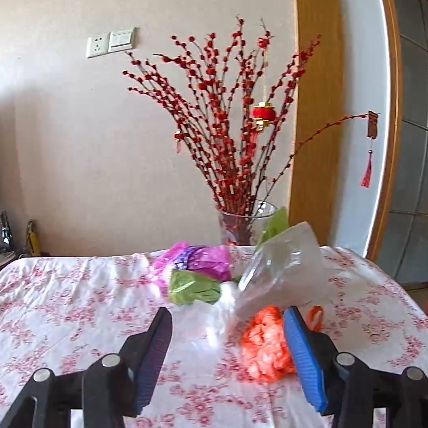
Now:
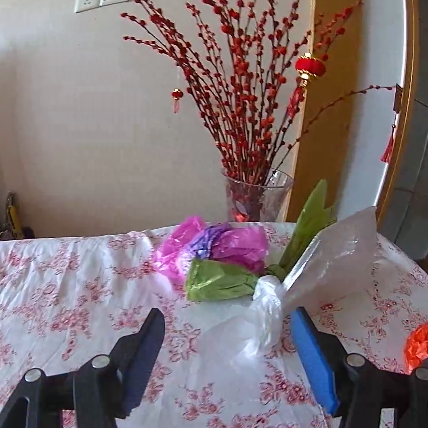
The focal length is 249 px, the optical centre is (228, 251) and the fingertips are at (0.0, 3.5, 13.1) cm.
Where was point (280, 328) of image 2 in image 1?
[234, 321]
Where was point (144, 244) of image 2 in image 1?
[143, 262]
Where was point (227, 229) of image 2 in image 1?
[200, 247]
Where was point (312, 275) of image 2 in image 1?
[264, 281]
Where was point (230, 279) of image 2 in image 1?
[199, 284]
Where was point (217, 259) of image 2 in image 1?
[192, 270]
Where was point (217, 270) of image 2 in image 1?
[190, 278]
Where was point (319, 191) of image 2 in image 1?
[280, 216]
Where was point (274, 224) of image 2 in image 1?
[251, 247]
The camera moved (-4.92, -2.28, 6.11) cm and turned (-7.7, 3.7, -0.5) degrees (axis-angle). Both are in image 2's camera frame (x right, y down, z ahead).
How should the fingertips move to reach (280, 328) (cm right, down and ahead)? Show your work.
In image 1: (234, 321)
Lens distortion: small
With the camera's turn undone = (234, 321) rotated by (7.7, -3.7, 0.5) degrees = (217, 286)
Parallax in x = 217 − 280 = -63 px
Pixels from centre = 217 − 228 = -11 px
Depth = (focal length × move right − pixels from centre × move ahead) / parallax = (249 × (-4.92) − (-11) × 6.11) / (-63) = (-1225.08 − (-67.21)) / (-63) = -1157.87 / (-63) = 18.4 cm
Right of the camera ≈ 4.1 cm
Down from the camera ≈ 6.0 cm
From the fingertips = (right, down, depth) − fingertips = (4.1, 6.0, 18.4) − (0.0, 3.5, 13.1) = (4.1, 2.5, 5.3) cm
Would the fingertips close on that exact spot? no
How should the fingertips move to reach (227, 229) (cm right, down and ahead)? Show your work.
In image 1: (200, 247)
Lens distortion: small
With the camera's turn undone = (200, 247) rotated by (7.7, -3.7, 0.5) degrees = (183, 213)
Parallax in x = 183 − 227 = -44 px
Pixels from centre = 183 − 228 = -45 px
Depth = (focal length × move right − pixels from centre × move ahead) / parallax = (249 × (-4.92) − (-45) × 6.11) / (-44) = (-1225.08 − (-274.95)) / (-44) = -950.13 / (-44) = 21.6 cm
Right of the camera = (x − centre x) × depth / focal length = (227 − 228) × 21.6 / 249 = -0.1 cm
Down from the camera = (y − centre y) × depth / focal length = (229 − 251) × 21.6 / 249 = -1.9 cm
From the fingertips = (right, down, depth) − fingertips = (-0.1, -1.9, 21.6) − (0.0, 3.5, 13.1) = (-0.1, -5.4, 8.5) cm
Would the fingertips close on that exact spot? no
